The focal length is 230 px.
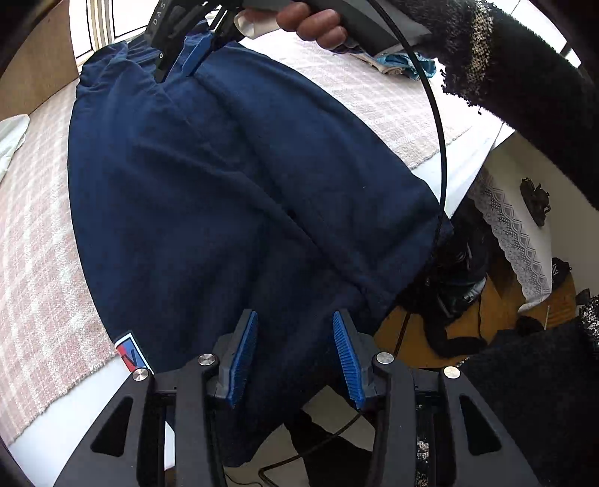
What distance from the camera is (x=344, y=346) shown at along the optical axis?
9.6 cm

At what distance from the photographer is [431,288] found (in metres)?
0.684

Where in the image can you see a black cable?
[442,150]

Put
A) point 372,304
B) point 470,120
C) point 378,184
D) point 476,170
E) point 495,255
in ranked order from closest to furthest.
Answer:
point 372,304 → point 378,184 → point 476,170 → point 470,120 → point 495,255

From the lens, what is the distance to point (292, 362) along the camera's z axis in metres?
0.130

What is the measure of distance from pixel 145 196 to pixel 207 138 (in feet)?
0.260

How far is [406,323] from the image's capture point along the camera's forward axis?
0.691 meters

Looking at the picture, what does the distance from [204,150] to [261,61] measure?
0.738 ft

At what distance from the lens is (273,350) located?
0.131 m

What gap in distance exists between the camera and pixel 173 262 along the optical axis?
5.31 inches

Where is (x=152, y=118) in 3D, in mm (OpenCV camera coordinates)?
(-152, -142, 177)

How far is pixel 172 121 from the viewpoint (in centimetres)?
18.0

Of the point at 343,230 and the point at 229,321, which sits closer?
the point at 229,321

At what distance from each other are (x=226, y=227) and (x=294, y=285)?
0.196 feet

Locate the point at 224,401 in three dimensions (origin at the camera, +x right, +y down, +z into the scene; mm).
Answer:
(-25, 50, 64)

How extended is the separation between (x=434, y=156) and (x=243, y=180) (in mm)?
282

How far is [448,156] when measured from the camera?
288 millimetres

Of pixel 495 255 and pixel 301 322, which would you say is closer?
pixel 301 322
